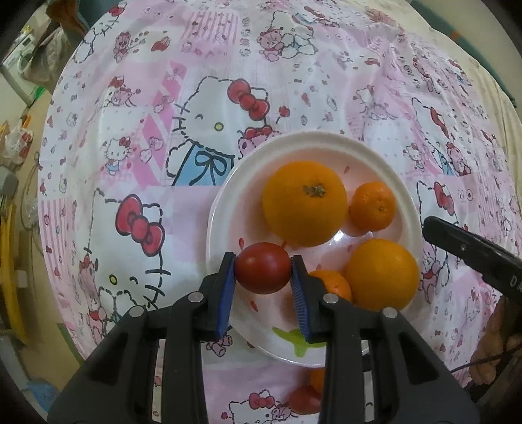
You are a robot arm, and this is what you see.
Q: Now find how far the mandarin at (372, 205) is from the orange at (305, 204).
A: 7.3 centimeters
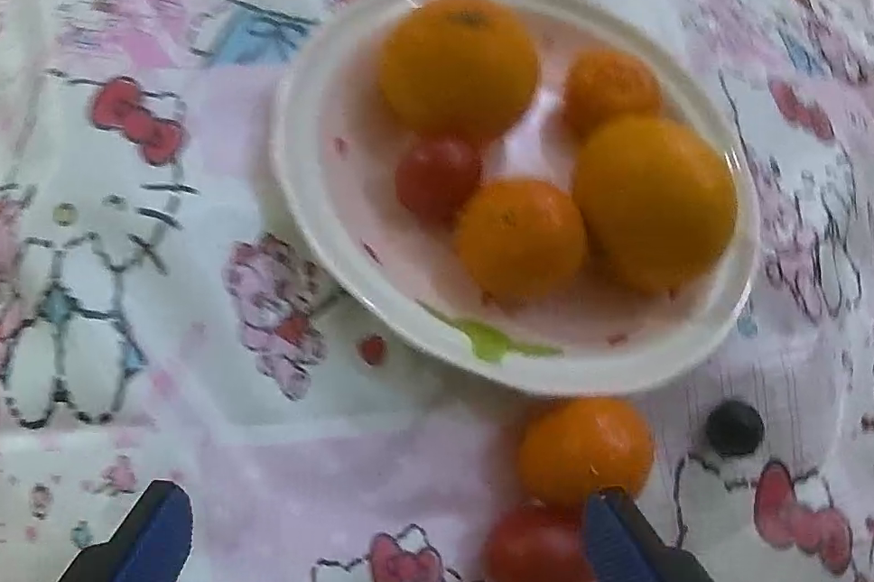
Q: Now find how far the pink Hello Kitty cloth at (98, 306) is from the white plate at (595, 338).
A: 16.7 centimeters
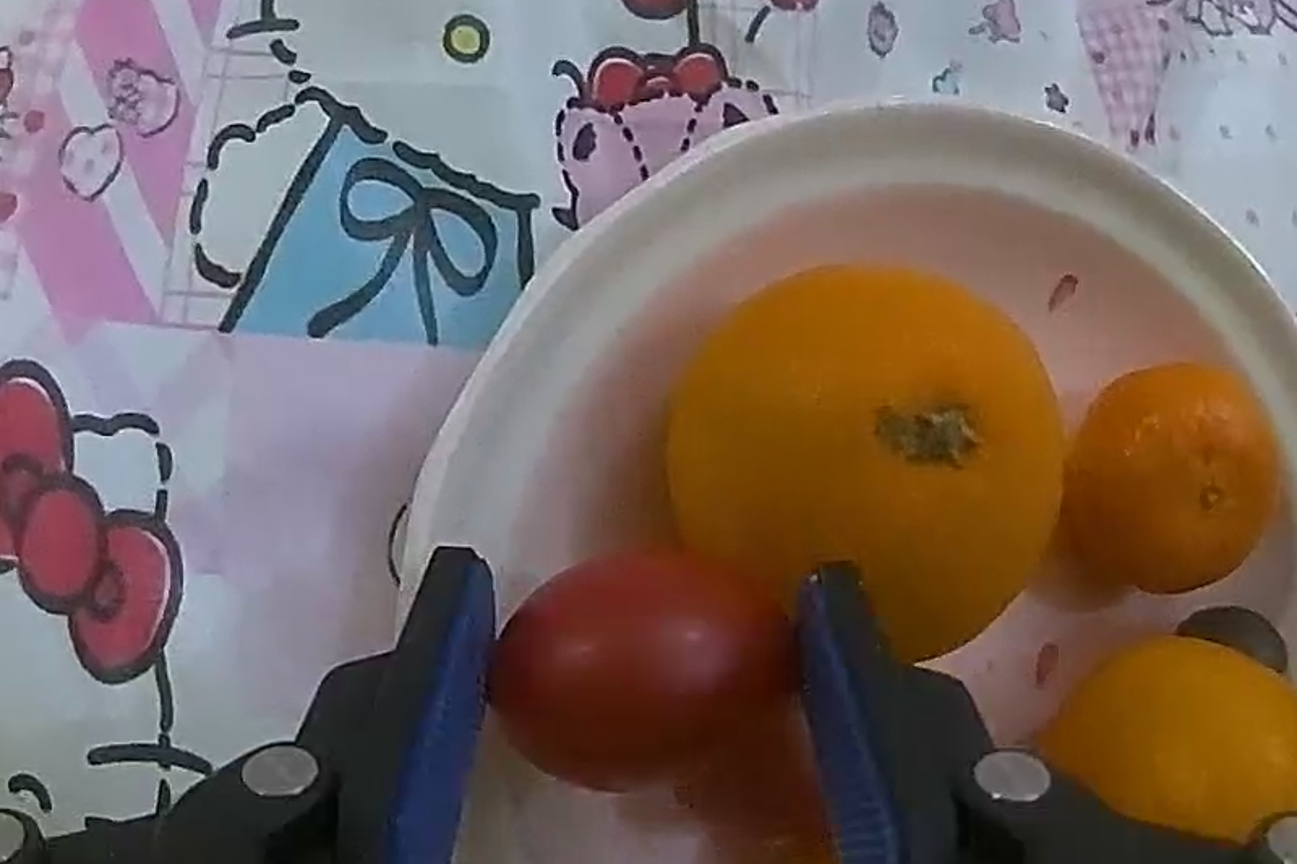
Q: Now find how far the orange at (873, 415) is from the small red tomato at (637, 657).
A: 4.3 centimeters
